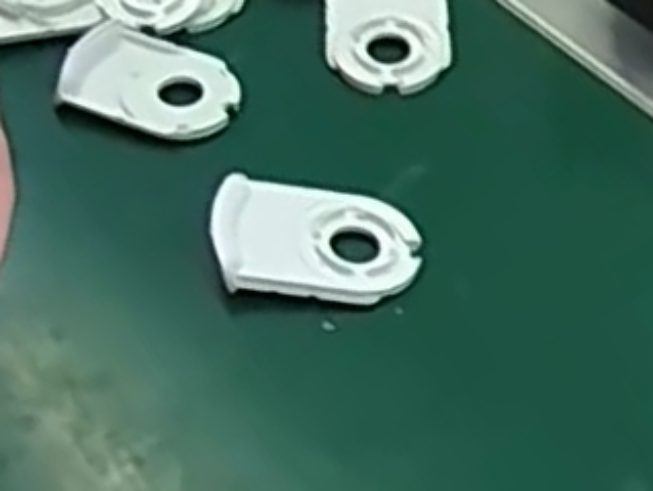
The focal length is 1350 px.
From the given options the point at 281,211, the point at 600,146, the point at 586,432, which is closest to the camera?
the point at 586,432

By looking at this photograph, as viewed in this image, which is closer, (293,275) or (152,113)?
(293,275)

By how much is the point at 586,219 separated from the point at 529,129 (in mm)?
62

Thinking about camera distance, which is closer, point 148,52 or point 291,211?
point 291,211

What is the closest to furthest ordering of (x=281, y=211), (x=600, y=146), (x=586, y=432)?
(x=586, y=432)
(x=281, y=211)
(x=600, y=146)

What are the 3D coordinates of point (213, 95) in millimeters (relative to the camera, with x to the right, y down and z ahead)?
(-52, -70, 625)

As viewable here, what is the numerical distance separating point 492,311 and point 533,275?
0.029 metres

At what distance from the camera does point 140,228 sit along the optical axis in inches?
22.00

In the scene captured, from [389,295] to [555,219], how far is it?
0.282 feet

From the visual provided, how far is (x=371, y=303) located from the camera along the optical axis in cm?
54.7

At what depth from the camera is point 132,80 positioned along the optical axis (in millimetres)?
630

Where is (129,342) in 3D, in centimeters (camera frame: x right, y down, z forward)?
(-7.6, 3.8, 52.1)

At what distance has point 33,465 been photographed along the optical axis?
0.481 m

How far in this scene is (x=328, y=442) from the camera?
1.634ft

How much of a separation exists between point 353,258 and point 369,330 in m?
0.038

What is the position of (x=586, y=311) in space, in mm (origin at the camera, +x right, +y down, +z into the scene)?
(103, 26, 549)

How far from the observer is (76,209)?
1.895 feet

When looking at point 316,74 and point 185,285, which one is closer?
point 185,285

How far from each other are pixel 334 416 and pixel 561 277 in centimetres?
11.9

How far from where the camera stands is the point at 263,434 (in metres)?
0.498

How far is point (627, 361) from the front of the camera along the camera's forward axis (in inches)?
20.93

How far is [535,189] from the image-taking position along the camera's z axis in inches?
23.75

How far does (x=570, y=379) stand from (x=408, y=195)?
113mm
